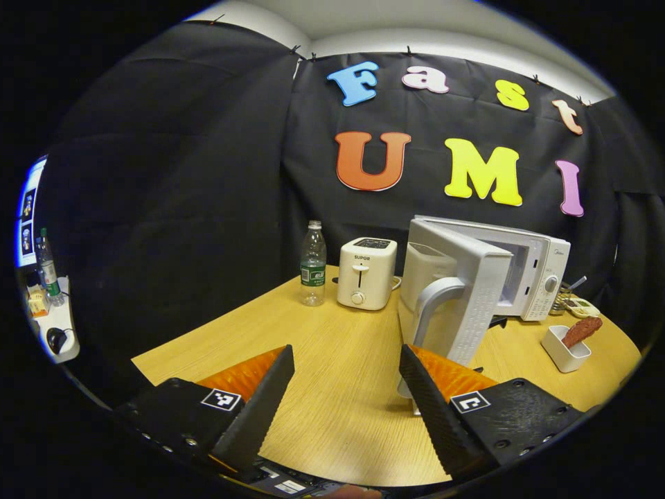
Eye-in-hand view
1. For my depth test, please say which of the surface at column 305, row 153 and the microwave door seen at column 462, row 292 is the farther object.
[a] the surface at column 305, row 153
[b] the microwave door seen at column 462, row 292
[a] the surface at column 305, row 153
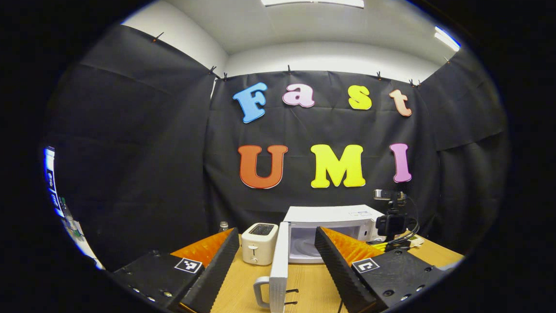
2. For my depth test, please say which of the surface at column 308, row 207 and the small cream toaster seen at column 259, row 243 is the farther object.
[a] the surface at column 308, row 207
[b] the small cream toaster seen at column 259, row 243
[a] the surface at column 308, row 207
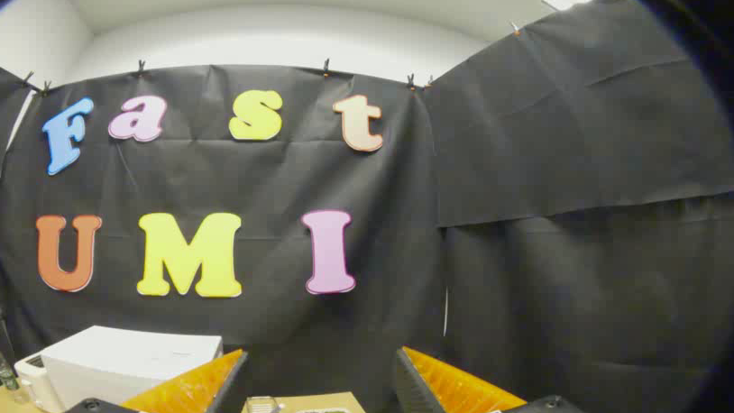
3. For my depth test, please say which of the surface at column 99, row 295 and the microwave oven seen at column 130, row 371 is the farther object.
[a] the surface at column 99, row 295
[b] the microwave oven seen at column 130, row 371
[a] the surface at column 99, row 295
